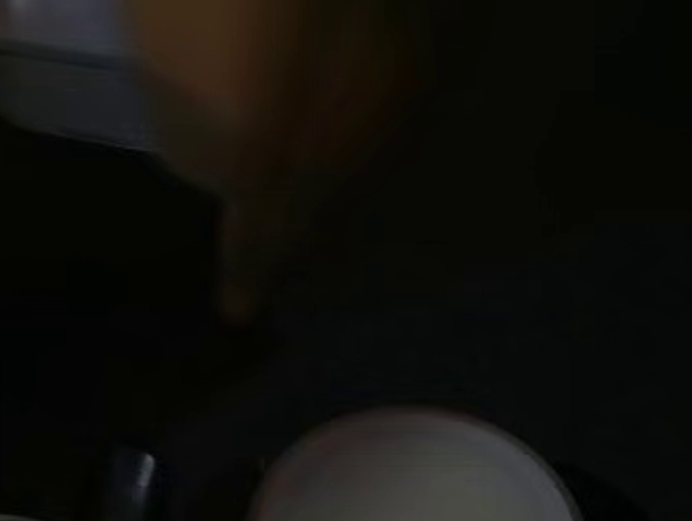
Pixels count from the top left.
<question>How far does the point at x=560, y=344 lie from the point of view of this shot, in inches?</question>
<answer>About 23.1 in</answer>
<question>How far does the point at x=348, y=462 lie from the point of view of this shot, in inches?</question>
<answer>About 3.3 in</answer>
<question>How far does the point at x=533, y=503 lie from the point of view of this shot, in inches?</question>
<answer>About 3.1 in</answer>
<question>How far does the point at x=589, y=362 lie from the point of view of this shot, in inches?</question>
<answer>About 23.1 in</answer>
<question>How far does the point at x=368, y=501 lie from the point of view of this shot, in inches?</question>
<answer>About 3.1 in</answer>
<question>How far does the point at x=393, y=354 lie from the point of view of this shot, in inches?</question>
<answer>About 22.5 in</answer>
